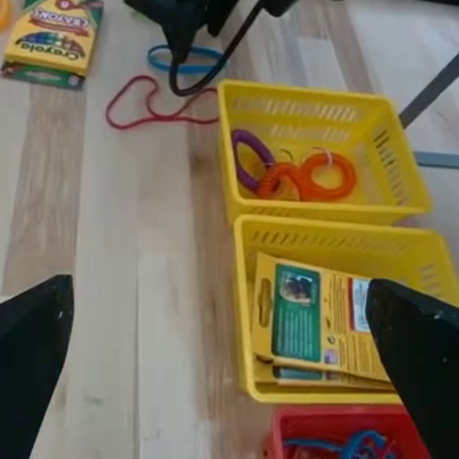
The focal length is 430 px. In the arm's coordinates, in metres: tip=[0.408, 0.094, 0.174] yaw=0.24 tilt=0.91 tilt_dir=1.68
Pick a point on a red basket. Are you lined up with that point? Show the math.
Red basket: at (325, 423)
Where the gripper would land if it went straight down: (147, 403)
Gap right in the picture ≈ 0.097 m
Gap up in the picture ≈ -0.013 m
Picture right, in the arm's axes = (cos(yaw), sin(yaw)) = (cos(0.24), sin(0.24)) = (0.971, 0.238)
Picture up, in the arm's axes = (-sin(yaw), cos(yaw)) = (-0.238, 0.971)
Move = gap right × picture right + gap up × picture up = 0.097 × (0.971, 0.238) + (-0.013) × (-0.238, 0.971) = (0.097, 0.010) m
New position = tip + move = (0.408, 0.094) + (0.097, 0.010) = (0.505, 0.104) m
Length of the move = √(0.097² + 0.010²) = 0.098 m
Lined up (within 0.02 m)? 0.098 ≥ 0.02, so no
